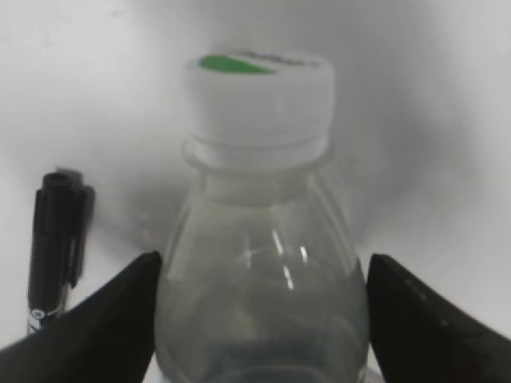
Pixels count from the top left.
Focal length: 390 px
tool tip to the dark pen at pixel [65, 203], distance please
No need to be exact. -> It measures 7 cm.
